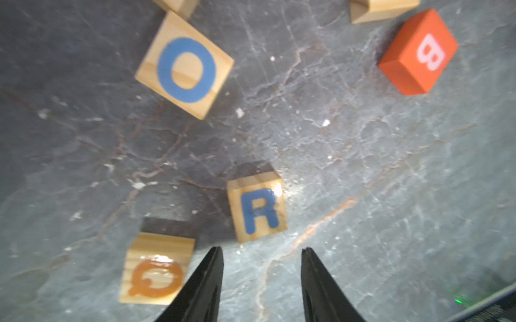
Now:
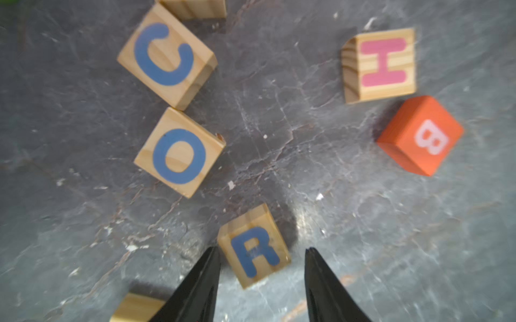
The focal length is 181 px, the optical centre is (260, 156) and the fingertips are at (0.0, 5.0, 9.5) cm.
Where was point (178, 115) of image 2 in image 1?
[182, 21]
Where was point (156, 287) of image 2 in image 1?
[169, 223]
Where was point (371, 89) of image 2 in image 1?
[379, 0]
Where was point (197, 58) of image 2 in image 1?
out of view
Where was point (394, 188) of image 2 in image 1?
[392, 112]
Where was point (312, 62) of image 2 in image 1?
out of view
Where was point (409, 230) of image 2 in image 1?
[403, 152]
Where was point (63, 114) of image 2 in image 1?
[33, 27]
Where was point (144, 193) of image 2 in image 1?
[146, 123]
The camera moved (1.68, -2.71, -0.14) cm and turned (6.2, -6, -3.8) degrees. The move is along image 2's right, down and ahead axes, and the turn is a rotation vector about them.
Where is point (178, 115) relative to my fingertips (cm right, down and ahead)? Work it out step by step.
In image 1: (182, 21)
Lens distortion: small
Without the rotation = (182, 21) rotated by (-6.2, 6, 3.8) degrees = (216, 50)
Disparity in y = 50 − 115 = -65 px
Pixels from centre = 50 − 156 = -106 px
Depth = (focal length × move down − pixels from centre × move ahead) ÷ disparity = (181 × (-2.71) − (-106) × (-0.14)) ÷ (-65) = (-490.51 − 14.84) ÷ (-65) = -505.35 ÷ (-65) = 7.8 cm
Right of the camera = (x − centre x) × depth ÷ focal length = (178 − 260) × 7.8 ÷ 181 = -3.5 cm
Down from the camera = (y − centre y) × depth ÷ focal length = (115 − 156) × 7.8 ÷ 181 = -1.8 cm
From the fingertips = (right, down, depth) − fingertips = (-3.5, -1.8, 7.8) − (0.0, 5.0, 9.5) = (-3.5, -6.8, -1.7) cm
Would the fingertips close on that exact spot? no
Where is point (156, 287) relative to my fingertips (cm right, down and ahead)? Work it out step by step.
In image 1: (169, 223)
Lens distortion: small
Without the rotation = (169, 223) rotated by (-6.2, 6, 3.8) degrees = (183, 237)
Disparity in y = 237 − 287 = -50 px
Pixels from centre = 237 − 156 = 81 px
Depth = (focal length × move down − pixels from centre × move ahead) ÷ disparity = (181 × (-2.71) − 81 × (-0.14)) ÷ (-50) = (-490.51 − (-11.34)) ÷ (-50) = -479.17 ÷ (-50) = 9.6 cm
Right of the camera ≈ -5.5 cm
Down from the camera ≈ 6.6 cm
From the fingertips = (right, down, depth) − fingertips = (-5.5, 6.6, 9.6) − (0.0, 5.0, 9.5) = (-5.5, 1.6, 0.1) cm
Would the fingertips close on that exact spot? no
